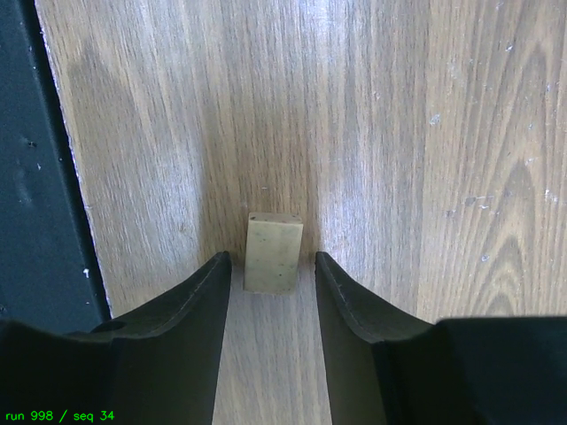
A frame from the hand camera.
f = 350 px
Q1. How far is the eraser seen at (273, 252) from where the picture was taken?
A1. 14.0cm.

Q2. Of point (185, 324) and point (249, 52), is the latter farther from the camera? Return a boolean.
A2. True

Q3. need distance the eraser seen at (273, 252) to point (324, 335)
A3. 3.9cm.

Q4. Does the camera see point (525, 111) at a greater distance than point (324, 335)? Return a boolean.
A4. True

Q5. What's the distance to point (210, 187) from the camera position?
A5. 14.2cm.

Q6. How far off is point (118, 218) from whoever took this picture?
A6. 14.4cm.

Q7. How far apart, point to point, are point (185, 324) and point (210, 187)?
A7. 7.0cm.

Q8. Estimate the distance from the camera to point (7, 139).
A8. 13.1cm.

